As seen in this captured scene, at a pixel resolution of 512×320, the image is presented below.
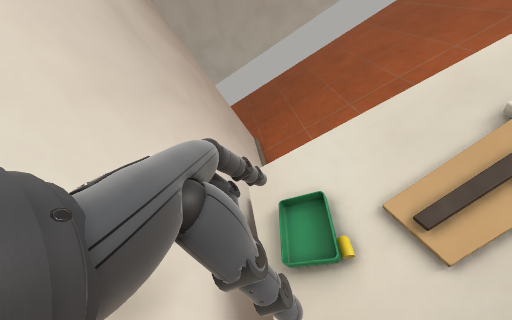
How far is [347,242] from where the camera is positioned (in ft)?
1.074

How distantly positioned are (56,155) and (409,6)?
3.014m

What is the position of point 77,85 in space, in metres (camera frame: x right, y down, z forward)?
(-0.359, -0.150, 0.393)

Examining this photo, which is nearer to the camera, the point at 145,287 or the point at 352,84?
the point at 145,287

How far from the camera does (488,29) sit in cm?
137.6

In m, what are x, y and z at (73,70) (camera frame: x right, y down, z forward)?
(-0.376, -0.184, 0.402)

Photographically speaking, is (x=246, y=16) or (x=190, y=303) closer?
(x=190, y=303)

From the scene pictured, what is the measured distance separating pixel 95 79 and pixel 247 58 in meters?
3.331

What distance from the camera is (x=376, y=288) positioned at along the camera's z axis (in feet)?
0.948

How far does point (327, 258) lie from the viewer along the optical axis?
0.341 m

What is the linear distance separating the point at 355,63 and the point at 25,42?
2.200 m

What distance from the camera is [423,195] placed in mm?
318

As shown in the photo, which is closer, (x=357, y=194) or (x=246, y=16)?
(x=357, y=194)

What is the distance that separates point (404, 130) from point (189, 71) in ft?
3.461

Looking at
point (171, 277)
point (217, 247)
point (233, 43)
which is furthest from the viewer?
point (233, 43)

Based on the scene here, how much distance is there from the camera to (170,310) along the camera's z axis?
338 millimetres

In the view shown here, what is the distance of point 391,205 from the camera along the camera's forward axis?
332 millimetres

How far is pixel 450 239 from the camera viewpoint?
0.272 m

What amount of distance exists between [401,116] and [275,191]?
0.333 metres

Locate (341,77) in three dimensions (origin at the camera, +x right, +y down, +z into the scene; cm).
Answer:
(82.2, -79.3, 187.6)

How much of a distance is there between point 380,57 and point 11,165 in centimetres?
229.3

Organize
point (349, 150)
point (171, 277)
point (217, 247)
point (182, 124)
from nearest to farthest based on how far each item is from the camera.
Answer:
point (217, 247) → point (171, 277) → point (349, 150) → point (182, 124)

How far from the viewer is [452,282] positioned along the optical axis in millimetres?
256
